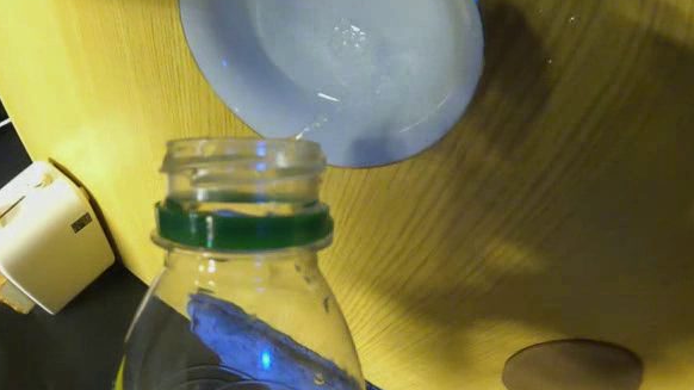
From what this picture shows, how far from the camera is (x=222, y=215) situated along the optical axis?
0.07 meters

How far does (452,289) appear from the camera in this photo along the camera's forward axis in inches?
8.33

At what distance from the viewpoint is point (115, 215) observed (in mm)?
402

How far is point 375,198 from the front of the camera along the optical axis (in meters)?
0.20

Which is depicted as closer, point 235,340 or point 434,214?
point 235,340

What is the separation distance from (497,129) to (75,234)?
491 mm

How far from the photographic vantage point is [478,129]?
5.69 inches

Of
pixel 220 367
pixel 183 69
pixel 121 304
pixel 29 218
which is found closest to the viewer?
pixel 220 367

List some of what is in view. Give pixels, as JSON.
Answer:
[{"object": "yellow wooden tabletop", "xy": [619, 191]}, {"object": "green neck ring", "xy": [245, 228]}]

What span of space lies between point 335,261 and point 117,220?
319 mm

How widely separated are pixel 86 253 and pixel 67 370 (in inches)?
8.06

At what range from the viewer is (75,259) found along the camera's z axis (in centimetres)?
41.7

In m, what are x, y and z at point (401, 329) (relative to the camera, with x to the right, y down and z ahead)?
(0.045, 0.109, 0.265)

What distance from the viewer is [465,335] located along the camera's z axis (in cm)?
23.1

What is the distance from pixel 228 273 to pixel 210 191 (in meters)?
0.02

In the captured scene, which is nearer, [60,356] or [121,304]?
[60,356]

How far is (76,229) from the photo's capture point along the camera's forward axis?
1.303 feet

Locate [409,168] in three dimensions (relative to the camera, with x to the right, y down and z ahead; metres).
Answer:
(0.030, -0.014, 0.177)
